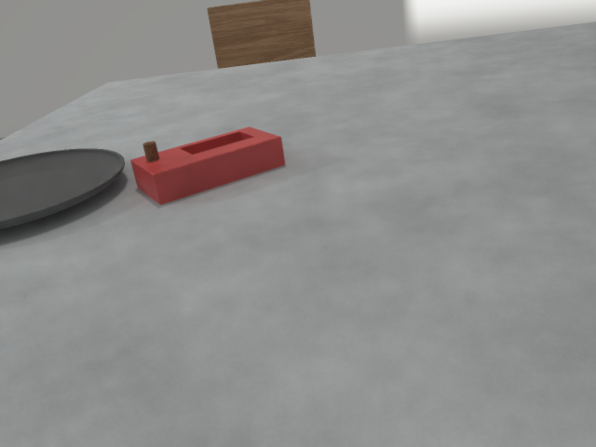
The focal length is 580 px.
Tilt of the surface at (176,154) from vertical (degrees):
89
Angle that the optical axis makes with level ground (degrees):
24
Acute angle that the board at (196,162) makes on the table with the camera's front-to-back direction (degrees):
61
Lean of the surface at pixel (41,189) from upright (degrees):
90
